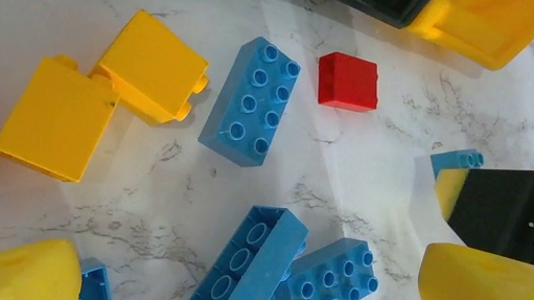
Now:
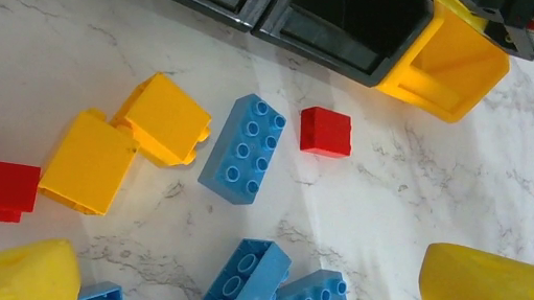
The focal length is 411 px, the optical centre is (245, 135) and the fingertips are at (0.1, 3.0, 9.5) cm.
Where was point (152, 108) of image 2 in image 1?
[133, 53]
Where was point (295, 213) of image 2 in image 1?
[313, 176]
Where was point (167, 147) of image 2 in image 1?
[155, 100]
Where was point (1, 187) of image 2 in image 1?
out of view
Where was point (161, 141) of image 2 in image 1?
[146, 93]
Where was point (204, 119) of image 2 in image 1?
[199, 66]
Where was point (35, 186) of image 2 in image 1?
out of view
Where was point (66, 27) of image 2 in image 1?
out of view
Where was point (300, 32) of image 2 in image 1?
out of view
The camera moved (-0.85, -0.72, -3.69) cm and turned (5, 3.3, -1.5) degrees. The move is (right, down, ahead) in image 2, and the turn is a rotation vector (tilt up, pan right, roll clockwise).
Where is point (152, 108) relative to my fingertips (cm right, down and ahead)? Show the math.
Same point in image 1: (133, 53)
Lens distortion: small
Corrected for the turn = (133, 53) rotated by (-5, -3.3, 1.5) degrees = (111, 85)
Shift in x = 111 − 152 = -41 px
Pixels from centre = 111 − 245 = -134 px
Depth = (focal length × move right − pixels from centre × move ahead) / shift = (411 × (-0.85) − (-134) × (-3.69)) / (-41) = (-349.35 − 494.46) / (-41) = -843.81 / (-41) = 20.6 cm
Right of the camera = (x − centre x) × depth / focal length = (152 − 245) × 20.6 / 411 = -4.7 cm
Down from the camera = (y − centre y) × depth / focal length = (108 − 135) × 20.6 / 411 = -1.4 cm
From the fingertips = (right, down, depth) − fingertips = (-4.7, -1.4, 20.6) − (0.1, 3.0, 9.5) = (-4.8, -4.4, 11.1) cm
Would closing now pinch that exact spot? no
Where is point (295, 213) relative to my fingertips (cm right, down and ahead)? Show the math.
Same point in image 1: (313, 176)
Lens distortion: small
Corrected for the turn = (313, 176) rotated by (-5, -3.3, 1.5) degrees = (288, 214)
Shift in x = 288 − 295 = -7 px, too small to triangulate
Depth by eye ≈ 29.2 cm
Right of the camera = (x − centre x) × depth / focal length = (295 − 245) × 29.2 / 411 = 3.6 cm
Down from the camera = (y − centre y) × depth / focal length = (213 − 135) × 29.2 / 411 = 5.5 cm
From the fingertips = (right, down, depth) − fingertips = (3.6, 5.5, 29.2) − (0.1, 3.0, 9.5) = (3.5, 2.5, 19.7) cm
Would closing now pinch that exact spot? no
